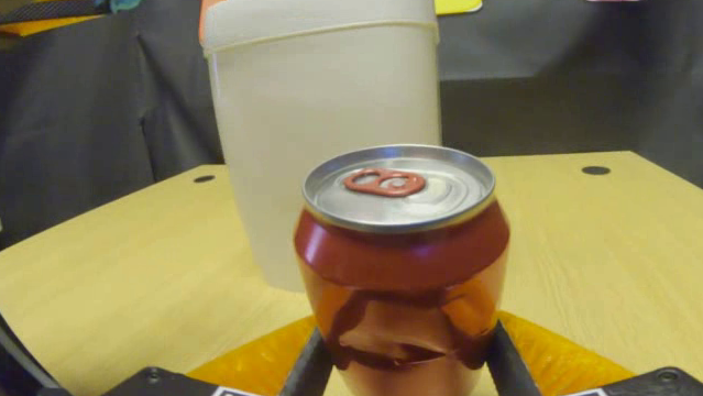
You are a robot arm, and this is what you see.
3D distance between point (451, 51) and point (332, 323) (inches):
27.6
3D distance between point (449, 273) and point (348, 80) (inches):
8.1
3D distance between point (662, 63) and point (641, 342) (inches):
27.0
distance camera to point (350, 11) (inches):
8.8
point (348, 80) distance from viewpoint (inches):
9.8
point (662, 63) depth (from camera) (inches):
18.0
